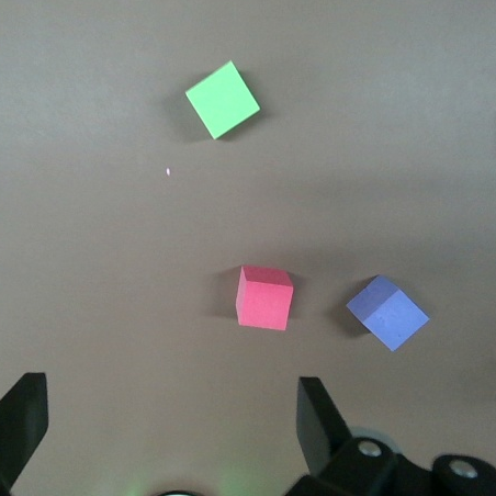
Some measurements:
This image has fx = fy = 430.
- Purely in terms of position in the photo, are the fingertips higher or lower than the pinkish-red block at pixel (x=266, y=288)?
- lower
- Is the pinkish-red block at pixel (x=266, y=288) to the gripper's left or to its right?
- right
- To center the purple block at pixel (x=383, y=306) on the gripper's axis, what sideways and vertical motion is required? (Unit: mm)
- right by 237 millimeters and down by 55 millimeters
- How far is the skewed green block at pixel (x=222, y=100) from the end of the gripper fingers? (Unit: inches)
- 14.8 inches
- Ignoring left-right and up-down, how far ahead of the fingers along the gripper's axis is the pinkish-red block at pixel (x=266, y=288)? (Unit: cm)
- 35.7 centimeters
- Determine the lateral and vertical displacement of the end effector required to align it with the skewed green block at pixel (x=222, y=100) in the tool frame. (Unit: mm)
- right by 34 millimeters and up by 186 millimeters
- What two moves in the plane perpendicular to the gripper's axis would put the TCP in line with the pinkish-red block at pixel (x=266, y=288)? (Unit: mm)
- right by 91 millimeters and down by 31 millimeters
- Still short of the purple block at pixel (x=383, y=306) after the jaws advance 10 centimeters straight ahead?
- yes
